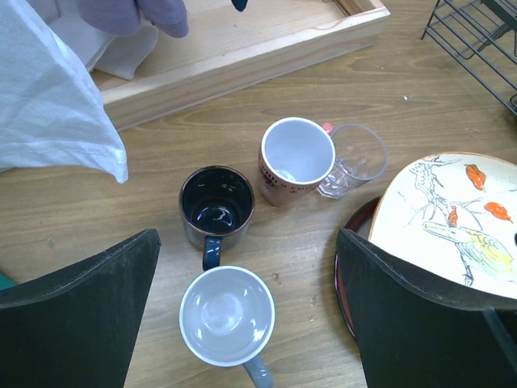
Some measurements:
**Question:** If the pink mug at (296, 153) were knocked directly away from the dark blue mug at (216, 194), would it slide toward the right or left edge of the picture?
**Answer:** Right.

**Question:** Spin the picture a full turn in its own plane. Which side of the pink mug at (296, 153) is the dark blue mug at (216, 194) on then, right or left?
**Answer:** Left.

